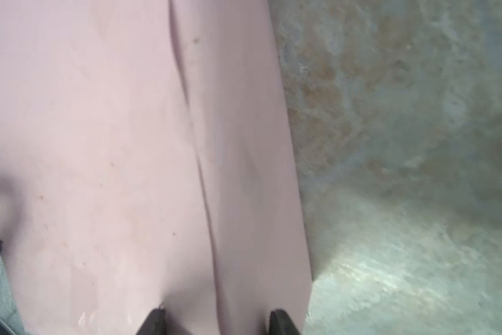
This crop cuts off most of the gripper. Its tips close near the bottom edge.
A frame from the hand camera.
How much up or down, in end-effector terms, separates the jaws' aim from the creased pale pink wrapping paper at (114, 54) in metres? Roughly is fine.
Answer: Go 0.08 m up.
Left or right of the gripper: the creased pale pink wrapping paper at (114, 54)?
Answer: Left for the creased pale pink wrapping paper at (114, 54).
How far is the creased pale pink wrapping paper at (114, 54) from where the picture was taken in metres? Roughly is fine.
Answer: The creased pale pink wrapping paper at (114, 54) sits about 0.08 m away.
